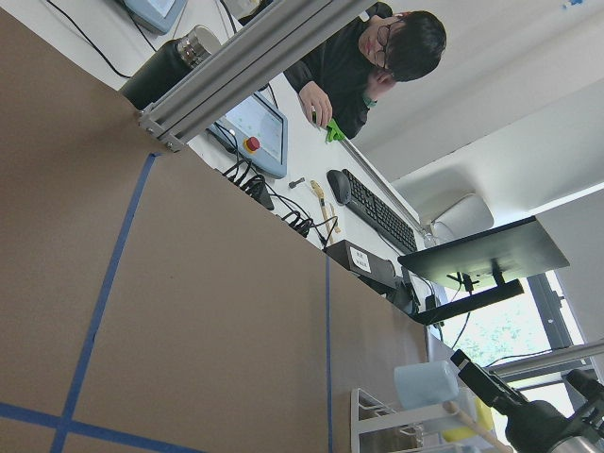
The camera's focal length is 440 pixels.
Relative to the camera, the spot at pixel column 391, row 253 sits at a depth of 55.5 in.
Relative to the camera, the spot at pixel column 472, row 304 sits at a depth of 46.7 in.
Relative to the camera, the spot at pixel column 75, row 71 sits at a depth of 21.4 in.
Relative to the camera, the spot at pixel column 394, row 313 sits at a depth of 39.7 in.
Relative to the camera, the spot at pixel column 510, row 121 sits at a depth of 84.6 in.
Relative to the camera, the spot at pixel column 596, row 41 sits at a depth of 79.6 in.
